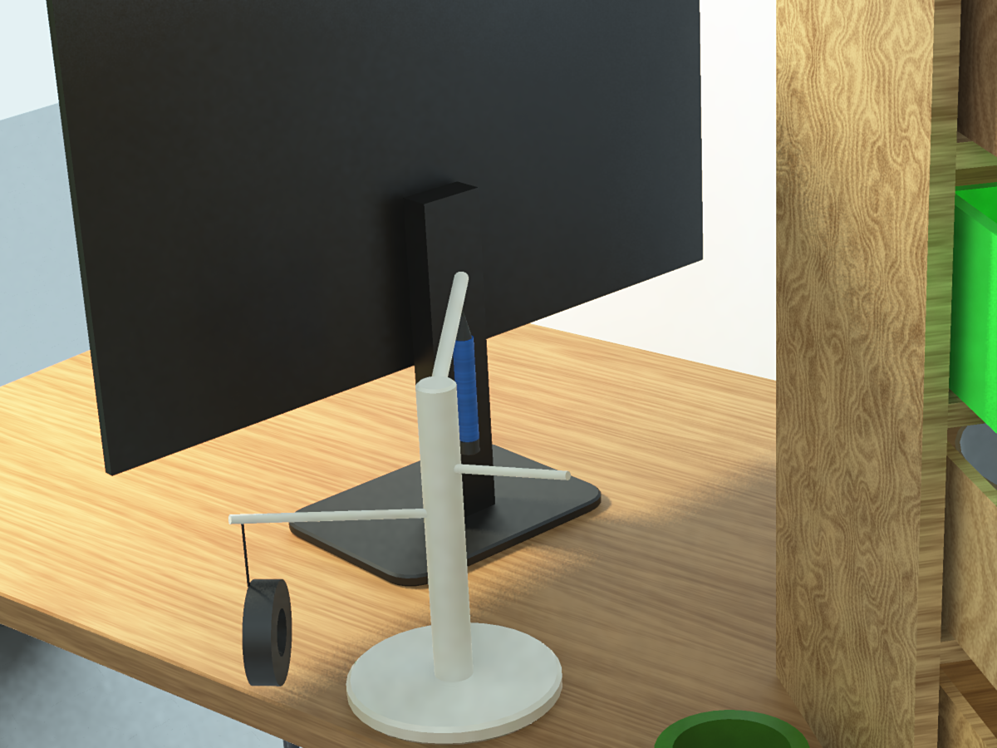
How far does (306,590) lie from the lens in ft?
5.480

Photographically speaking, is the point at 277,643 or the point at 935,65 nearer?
the point at 935,65

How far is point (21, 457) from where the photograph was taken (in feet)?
6.350

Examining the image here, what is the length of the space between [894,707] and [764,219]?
2.528 feet

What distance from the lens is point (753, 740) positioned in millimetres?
1421

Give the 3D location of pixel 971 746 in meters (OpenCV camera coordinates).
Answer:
(0.266, 0.210, 1.223)

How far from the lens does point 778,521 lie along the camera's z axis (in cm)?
146.9

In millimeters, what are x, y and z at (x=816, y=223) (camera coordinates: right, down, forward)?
(192, -91, 1314)

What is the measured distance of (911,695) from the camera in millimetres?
1242

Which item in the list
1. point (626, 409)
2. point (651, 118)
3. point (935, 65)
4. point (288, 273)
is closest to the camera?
point (935, 65)

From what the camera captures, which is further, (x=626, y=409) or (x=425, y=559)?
(x=626, y=409)

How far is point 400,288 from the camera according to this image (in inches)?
66.20

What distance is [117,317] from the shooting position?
4.955ft

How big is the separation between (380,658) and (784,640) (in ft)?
0.933

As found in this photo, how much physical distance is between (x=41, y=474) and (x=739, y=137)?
689 mm

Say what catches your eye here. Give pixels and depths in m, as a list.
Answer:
- marker [466, 389]: 1.581 m
- monitor [358, 209]: 1.633 m

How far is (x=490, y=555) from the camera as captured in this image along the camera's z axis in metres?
1.706

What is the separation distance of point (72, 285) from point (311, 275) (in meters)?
3.327
